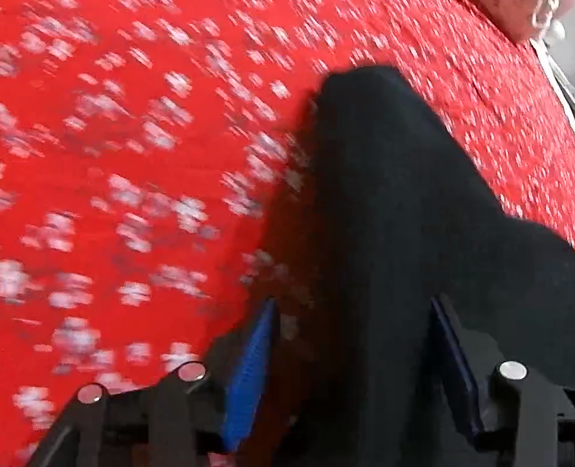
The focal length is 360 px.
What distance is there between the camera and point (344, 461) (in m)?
0.092

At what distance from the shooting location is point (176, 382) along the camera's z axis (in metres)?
0.077

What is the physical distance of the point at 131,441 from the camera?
0.069 m

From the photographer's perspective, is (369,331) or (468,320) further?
(468,320)

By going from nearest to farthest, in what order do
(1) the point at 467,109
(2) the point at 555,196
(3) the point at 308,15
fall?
1. (3) the point at 308,15
2. (1) the point at 467,109
3. (2) the point at 555,196

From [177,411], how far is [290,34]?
0.231 m

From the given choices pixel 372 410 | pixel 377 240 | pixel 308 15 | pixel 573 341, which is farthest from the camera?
pixel 308 15

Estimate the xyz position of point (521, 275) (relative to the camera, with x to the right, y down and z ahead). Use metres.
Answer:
(0.118, 0.024, 0.157)

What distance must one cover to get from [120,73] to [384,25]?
281 mm

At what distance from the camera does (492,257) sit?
14.9 centimetres

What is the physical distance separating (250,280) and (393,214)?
6.0cm

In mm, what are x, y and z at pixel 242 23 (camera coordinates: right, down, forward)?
(-34, -131, 201)

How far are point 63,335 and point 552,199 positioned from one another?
50.4 centimetres

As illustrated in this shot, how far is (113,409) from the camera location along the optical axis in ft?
0.236

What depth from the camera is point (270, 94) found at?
0.187m

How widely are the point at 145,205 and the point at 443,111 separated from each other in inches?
10.79

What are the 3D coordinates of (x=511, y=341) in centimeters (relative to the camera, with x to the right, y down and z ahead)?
(10.3, 5.3, 14.2)

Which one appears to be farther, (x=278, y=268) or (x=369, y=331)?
(x=278, y=268)

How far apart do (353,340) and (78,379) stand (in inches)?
3.60

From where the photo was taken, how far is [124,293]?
114 mm

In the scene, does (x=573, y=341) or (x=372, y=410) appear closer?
(x=372, y=410)

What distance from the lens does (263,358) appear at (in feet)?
0.328

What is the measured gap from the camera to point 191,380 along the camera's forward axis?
78mm
